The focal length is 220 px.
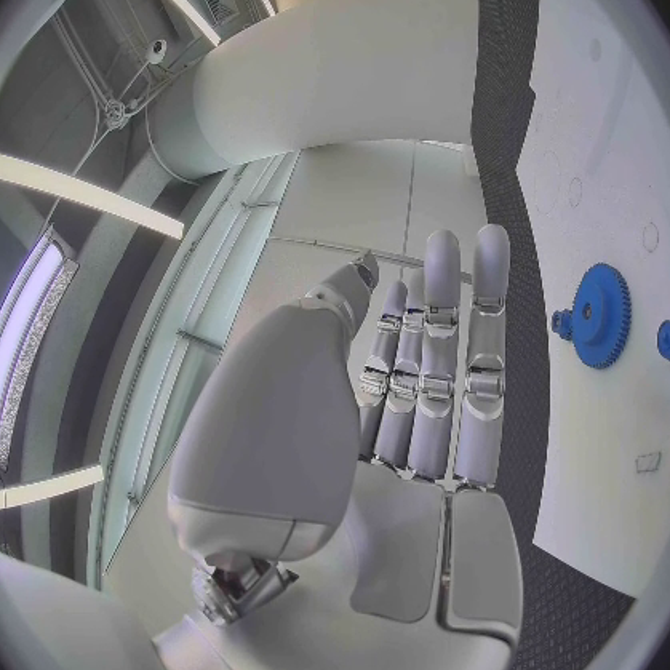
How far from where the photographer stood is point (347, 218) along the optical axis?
129.1 centimetres

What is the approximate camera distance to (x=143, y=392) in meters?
1.392

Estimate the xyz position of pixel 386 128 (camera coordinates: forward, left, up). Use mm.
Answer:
(891, -261, 830)

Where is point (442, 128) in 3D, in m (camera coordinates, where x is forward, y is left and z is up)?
(0.781, -0.511, 0.780)

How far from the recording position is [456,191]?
45.73 inches

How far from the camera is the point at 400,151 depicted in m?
1.338

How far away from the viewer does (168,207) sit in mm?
1523

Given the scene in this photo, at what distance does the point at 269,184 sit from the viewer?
7.182ft

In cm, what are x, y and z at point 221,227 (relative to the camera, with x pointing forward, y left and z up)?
(197.7, 117.9, 89.6)

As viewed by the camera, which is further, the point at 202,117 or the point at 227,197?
the point at 227,197

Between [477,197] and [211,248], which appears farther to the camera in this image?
[211,248]

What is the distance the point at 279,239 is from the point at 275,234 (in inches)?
2.02

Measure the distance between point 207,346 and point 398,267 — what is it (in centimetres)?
167.9

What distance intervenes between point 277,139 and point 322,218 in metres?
0.498

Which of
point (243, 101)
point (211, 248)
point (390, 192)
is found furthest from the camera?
point (211, 248)

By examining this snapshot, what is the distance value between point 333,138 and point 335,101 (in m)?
0.215

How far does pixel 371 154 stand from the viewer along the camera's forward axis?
1394mm

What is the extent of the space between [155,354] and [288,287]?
1330mm

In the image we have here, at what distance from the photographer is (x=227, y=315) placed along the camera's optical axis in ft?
5.993

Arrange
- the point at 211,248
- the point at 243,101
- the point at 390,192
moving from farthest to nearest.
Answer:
1. the point at 211,248
2. the point at 390,192
3. the point at 243,101

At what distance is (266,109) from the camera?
906mm

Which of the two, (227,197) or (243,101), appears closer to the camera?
(243,101)

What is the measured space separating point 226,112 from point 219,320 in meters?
1.377
